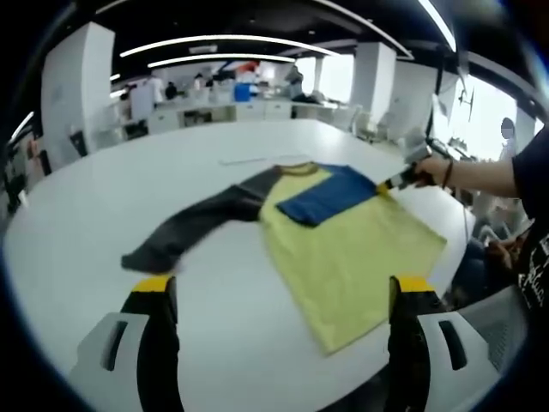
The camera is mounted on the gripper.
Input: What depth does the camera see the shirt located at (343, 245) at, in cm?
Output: 29.1cm.
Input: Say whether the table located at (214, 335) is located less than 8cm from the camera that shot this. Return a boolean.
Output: False
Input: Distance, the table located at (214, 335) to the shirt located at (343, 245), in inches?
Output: 9.4in.
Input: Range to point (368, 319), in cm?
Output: 18.2cm.
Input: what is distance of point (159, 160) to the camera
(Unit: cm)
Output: 52.7cm.
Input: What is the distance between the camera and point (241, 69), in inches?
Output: 194.8in.
